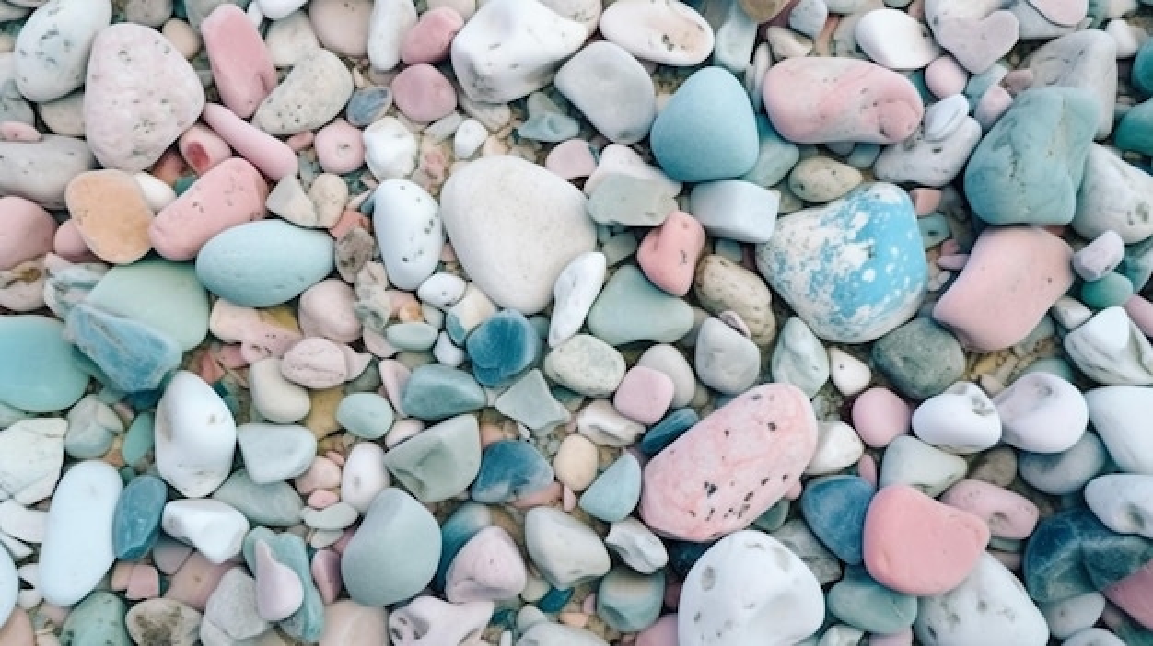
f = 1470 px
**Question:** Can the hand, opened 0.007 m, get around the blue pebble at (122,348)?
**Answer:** no

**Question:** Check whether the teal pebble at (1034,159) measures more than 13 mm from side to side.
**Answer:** yes

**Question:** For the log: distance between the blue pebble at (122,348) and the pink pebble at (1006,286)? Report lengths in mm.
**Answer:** The distance separating the blue pebble at (122,348) and the pink pebble at (1006,286) is roughly 239 mm.

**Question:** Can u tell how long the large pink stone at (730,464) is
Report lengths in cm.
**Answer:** The object referred to as the large pink stone at (730,464) is roughly 5.4 cm long.

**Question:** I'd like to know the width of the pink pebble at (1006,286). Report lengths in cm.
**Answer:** Edge to edge, the pink pebble at (1006,286) spans 2.8 cm.

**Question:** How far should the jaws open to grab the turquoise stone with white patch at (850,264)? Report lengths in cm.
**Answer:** To fit around the turquoise stone with white patch at (850,264), the fingers should spread 4.4 cm.

